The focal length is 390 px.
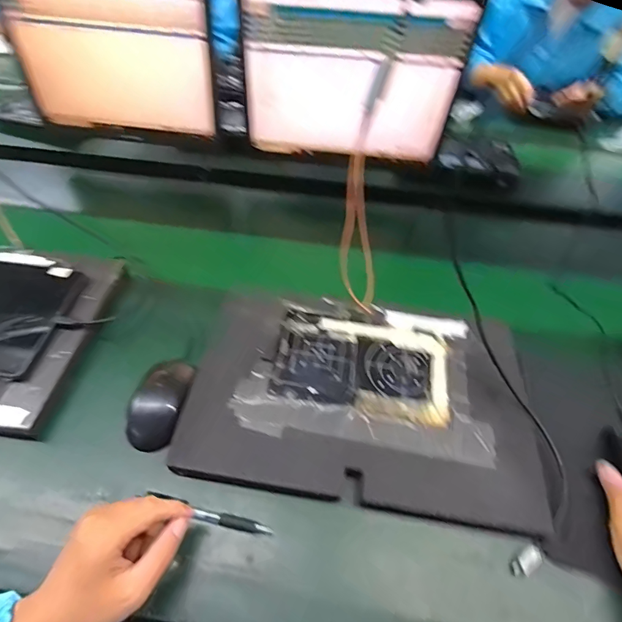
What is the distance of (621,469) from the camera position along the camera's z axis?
43.9 centimetres

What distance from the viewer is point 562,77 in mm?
1145

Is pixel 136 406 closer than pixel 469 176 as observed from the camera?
Yes

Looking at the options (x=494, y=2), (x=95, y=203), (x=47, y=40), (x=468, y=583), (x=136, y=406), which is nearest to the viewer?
(x=468, y=583)

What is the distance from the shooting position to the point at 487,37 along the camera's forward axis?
1090 millimetres

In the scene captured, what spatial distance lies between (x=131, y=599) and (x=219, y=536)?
94mm

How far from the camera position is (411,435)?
0.436 meters

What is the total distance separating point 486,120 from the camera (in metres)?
1.038

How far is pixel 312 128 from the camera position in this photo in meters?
0.707

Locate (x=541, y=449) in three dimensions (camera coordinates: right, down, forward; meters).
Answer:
(0.253, 0.153, 0.447)

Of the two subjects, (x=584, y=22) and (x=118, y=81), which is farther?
(x=584, y=22)

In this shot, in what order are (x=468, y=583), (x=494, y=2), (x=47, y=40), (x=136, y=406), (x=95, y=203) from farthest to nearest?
(x=494, y=2) → (x=95, y=203) → (x=47, y=40) → (x=136, y=406) → (x=468, y=583)

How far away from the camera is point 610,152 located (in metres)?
0.983

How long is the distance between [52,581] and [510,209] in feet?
2.732

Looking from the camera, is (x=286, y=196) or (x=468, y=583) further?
(x=286, y=196)

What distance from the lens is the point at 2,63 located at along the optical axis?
1.125 meters

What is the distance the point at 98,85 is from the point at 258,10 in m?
0.423

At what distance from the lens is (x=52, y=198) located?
0.755 meters

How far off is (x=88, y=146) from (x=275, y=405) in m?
0.781

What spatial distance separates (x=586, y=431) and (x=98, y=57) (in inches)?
39.54

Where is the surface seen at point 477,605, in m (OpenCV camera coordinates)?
(0.154, 0.273, 0.376)

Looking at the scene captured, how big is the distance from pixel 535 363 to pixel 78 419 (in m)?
0.569

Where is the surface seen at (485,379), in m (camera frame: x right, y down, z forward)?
(0.211, 0.083, 0.490)
